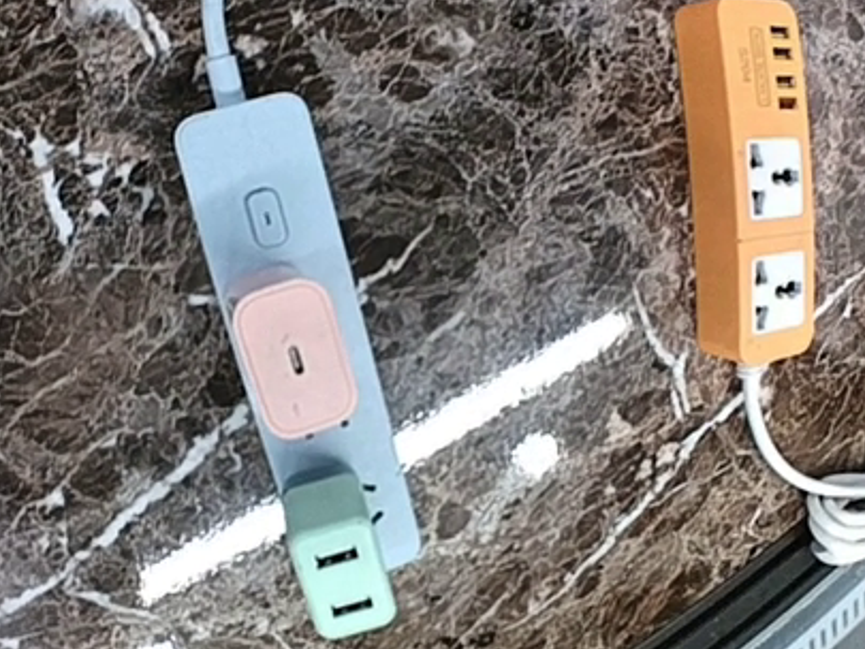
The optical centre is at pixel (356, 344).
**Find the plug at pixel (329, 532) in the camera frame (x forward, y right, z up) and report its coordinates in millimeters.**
(206, -8, -54)

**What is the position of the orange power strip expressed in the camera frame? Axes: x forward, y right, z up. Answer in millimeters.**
(255, 156, 122)

